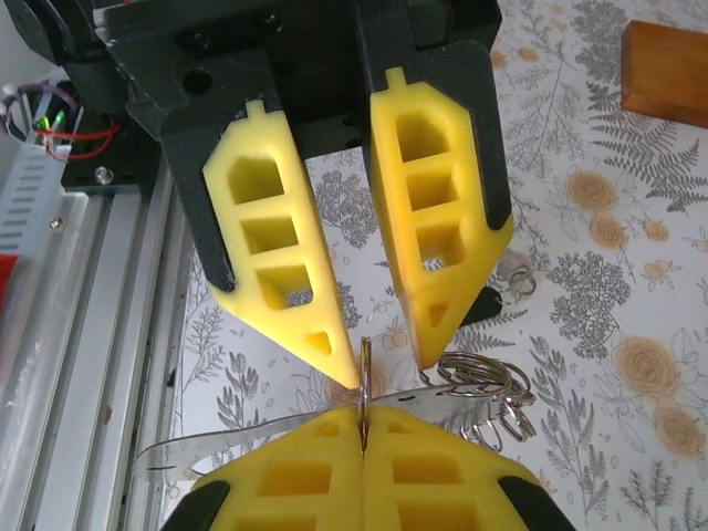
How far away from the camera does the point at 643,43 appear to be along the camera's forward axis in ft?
1.40

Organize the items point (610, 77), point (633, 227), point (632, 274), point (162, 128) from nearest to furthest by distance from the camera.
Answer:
point (162, 128) < point (632, 274) < point (633, 227) < point (610, 77)

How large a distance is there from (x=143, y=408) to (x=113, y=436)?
0.071 feet

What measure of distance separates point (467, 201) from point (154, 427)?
10.09 inches

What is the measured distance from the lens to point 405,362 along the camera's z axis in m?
0.28

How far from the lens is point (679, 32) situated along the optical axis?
1.426 feet

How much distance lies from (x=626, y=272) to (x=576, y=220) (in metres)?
0.05

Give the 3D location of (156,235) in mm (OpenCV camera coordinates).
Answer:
(-152, -23, 326)

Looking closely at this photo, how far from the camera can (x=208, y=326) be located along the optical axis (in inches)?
11.55

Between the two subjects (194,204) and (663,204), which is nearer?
(194,204)

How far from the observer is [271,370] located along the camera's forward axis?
28.0cm

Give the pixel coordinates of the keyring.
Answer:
(364, 371)

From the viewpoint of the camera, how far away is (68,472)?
24.9cm

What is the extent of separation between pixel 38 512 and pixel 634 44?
0.61 meters

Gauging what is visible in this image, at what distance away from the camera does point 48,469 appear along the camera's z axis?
0.25 metres

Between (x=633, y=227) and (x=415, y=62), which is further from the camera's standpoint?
(x=633, y=227)

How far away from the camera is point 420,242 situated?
10.1 centimetres

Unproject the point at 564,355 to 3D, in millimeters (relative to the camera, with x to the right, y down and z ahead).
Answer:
(140, 61, 289)
